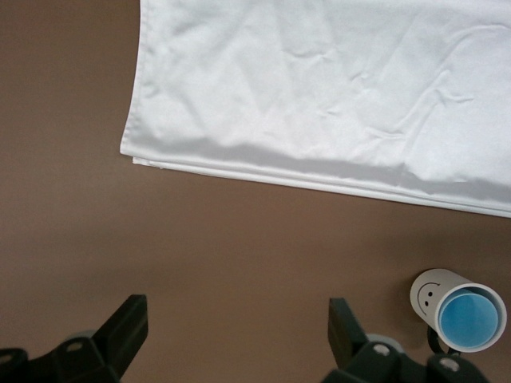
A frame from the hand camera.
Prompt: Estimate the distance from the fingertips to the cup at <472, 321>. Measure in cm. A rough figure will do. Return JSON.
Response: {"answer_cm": 41}

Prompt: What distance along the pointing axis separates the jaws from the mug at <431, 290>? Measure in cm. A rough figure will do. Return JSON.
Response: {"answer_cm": 27}

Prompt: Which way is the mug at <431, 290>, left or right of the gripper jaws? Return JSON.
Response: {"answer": "right"}

